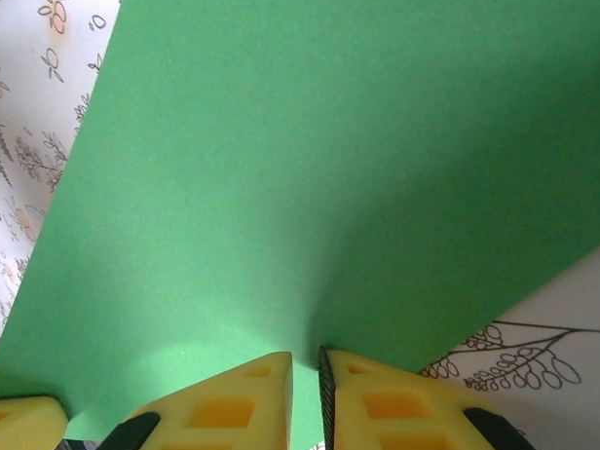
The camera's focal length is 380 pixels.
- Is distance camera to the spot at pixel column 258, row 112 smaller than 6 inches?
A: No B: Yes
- B
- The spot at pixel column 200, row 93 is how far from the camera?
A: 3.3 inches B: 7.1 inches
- A
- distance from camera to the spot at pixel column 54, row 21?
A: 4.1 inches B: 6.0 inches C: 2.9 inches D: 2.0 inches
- A
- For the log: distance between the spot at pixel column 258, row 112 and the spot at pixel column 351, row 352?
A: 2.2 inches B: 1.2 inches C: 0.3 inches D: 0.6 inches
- A
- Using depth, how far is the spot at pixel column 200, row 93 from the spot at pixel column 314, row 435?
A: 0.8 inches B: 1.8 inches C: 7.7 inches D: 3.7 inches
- D
